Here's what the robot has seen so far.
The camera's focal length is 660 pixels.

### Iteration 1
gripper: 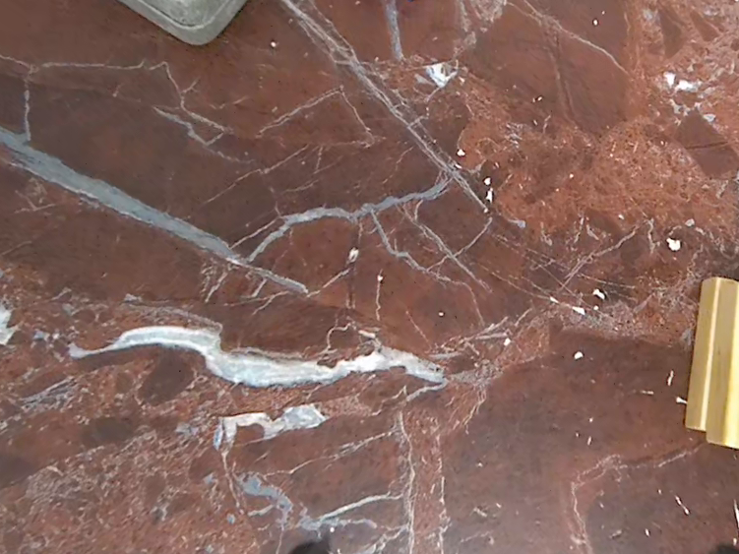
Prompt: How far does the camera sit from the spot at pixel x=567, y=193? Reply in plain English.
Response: 27.2 centimetres from the camera.

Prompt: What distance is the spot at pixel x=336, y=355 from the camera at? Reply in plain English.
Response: Maybe 26.2 centimetres.


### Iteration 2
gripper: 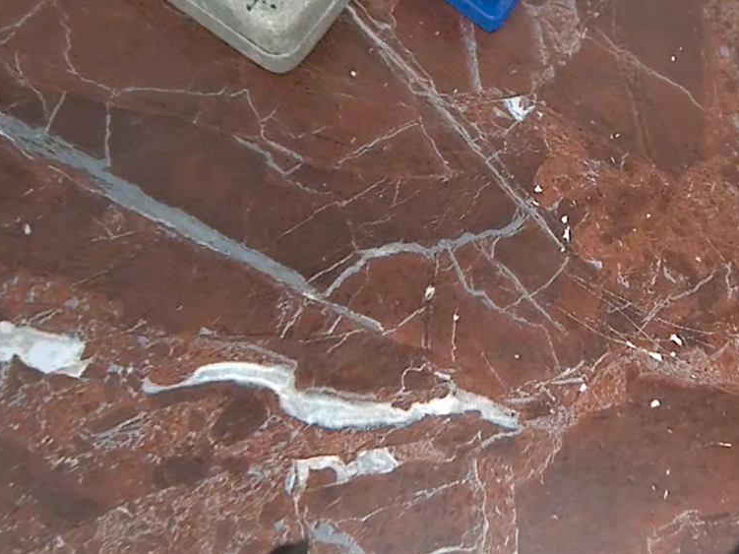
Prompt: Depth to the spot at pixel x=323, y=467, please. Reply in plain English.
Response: Approximately 24.3 centimetres.


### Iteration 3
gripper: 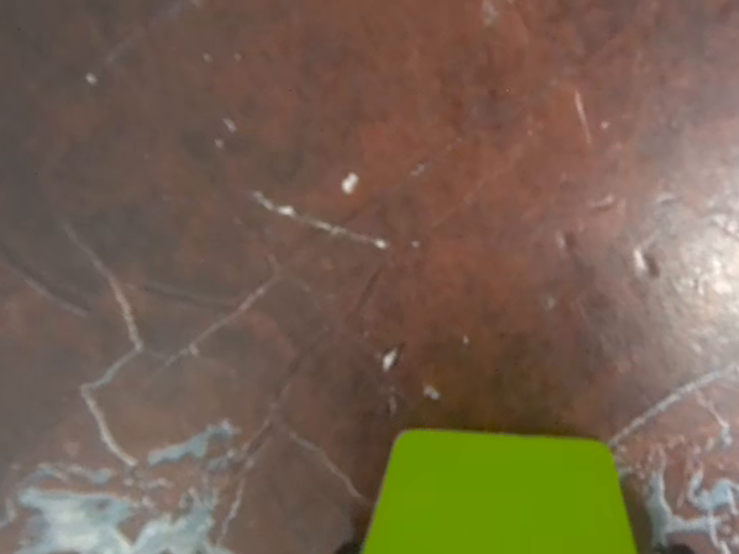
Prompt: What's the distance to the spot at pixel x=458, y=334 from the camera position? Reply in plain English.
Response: Roughly 9.2 centimetres from the viewpoint.


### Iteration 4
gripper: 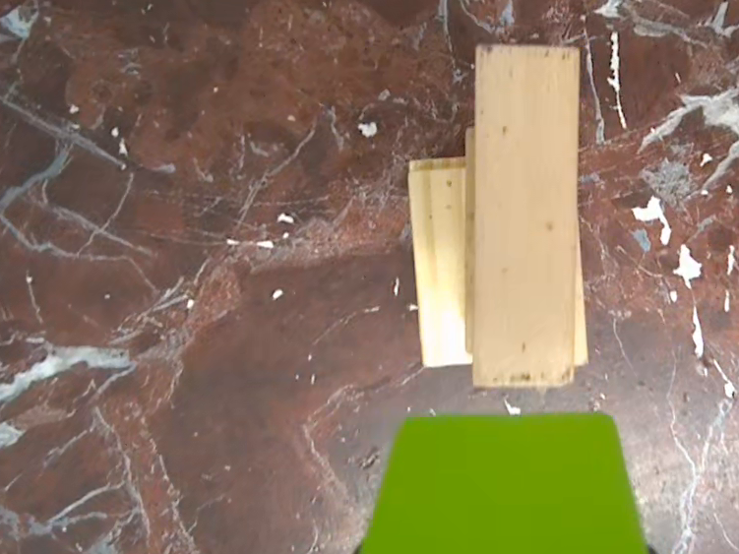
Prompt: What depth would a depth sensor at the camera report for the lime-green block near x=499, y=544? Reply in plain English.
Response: Maybe 7.1 centimetres.


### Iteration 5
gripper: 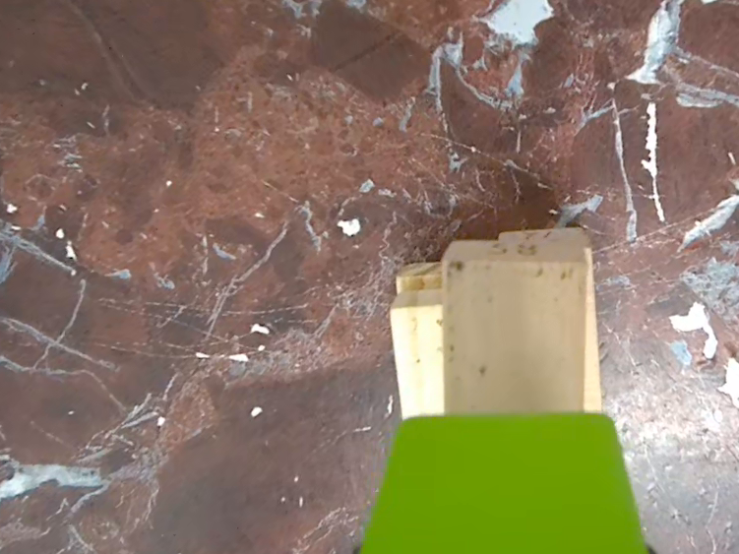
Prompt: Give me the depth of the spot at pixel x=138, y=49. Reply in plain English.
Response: Approximately 20.8 centimetres.


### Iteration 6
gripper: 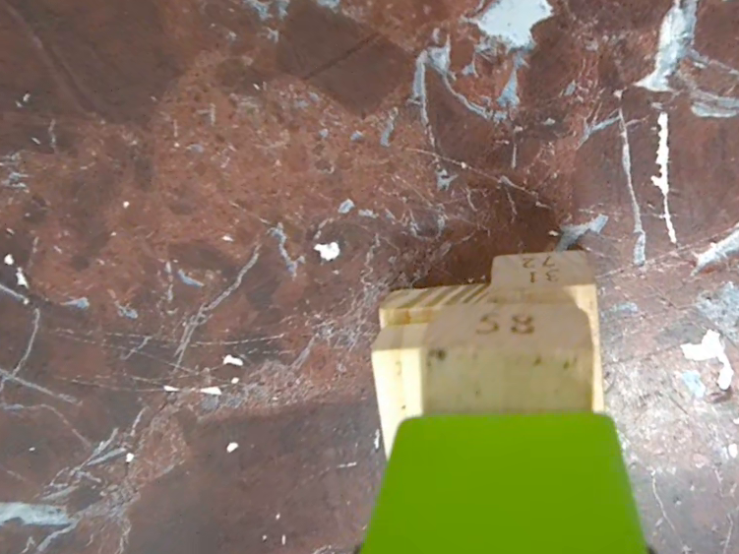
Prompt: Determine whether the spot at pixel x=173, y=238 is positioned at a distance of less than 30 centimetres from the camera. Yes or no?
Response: yes

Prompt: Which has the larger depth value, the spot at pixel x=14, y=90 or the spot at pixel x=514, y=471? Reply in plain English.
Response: Looks like the spot at pixel x=14, y=90.

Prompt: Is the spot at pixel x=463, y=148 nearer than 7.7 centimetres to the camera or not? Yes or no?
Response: no

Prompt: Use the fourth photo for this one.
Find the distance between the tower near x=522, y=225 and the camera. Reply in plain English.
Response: Looks like 15.3 centimetres.

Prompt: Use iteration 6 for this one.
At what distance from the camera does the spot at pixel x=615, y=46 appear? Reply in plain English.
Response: It's about 15.3 centimetres away.

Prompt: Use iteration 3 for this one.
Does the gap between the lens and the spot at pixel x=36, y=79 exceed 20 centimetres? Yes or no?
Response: no

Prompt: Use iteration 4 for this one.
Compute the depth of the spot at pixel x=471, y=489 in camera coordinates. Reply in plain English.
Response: It's 8.0 centimetres away.

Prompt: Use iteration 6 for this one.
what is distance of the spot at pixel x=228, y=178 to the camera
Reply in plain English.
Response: Approximately 18.9 centimetres.

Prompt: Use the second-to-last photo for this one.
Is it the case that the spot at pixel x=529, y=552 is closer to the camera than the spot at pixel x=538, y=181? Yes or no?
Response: yes

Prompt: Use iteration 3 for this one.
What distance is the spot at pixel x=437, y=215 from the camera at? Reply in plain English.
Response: 8.8 centimetres or so.

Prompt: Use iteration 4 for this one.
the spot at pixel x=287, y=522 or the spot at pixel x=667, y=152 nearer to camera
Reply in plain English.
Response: The spot at pixel x=667, y=152 is the nearer one.

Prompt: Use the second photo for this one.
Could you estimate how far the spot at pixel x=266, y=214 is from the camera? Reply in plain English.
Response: That's 25.2 centimetres.

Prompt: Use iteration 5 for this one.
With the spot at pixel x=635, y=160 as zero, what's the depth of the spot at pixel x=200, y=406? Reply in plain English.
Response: by 5.3 centimetres

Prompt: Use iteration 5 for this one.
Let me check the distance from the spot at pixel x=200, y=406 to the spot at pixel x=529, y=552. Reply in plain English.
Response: My estimate is 17.7 centimetres.

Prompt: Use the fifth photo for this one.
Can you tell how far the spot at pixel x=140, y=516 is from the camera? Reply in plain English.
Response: Roughly 24.9 centimetres from the viewpoint.

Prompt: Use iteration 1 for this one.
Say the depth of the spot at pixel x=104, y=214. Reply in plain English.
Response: Depth: 26.3 centimetres.

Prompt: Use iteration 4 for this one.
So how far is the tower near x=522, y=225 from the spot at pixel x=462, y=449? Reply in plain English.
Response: It comes to 7.7 centimetres.

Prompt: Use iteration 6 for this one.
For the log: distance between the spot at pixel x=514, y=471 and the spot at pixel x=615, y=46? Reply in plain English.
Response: 11.4 centimetres

